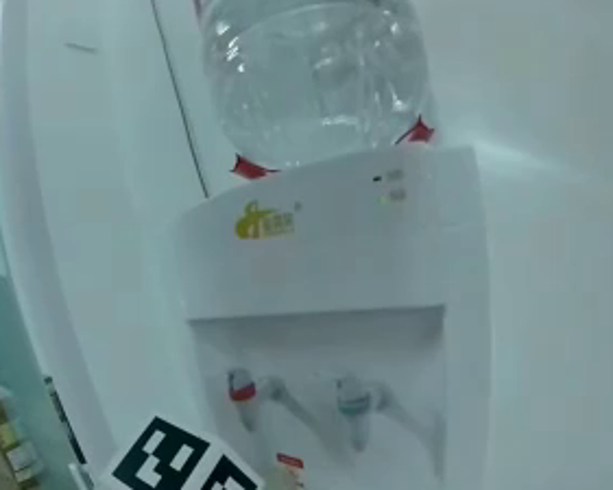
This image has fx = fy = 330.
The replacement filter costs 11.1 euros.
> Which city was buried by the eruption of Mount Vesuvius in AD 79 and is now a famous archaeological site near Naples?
Pompeii was buried by the eruption of Mount Vesuvius in AD 79.
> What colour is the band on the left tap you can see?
It is red
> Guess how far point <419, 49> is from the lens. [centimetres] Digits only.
32.4
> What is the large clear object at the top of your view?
Bottle
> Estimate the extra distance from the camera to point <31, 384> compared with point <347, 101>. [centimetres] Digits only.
28.9
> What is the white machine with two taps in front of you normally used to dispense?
Water
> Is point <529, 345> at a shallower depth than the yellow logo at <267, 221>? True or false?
false
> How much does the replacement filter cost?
The replacement filter costs 11.1 euros.
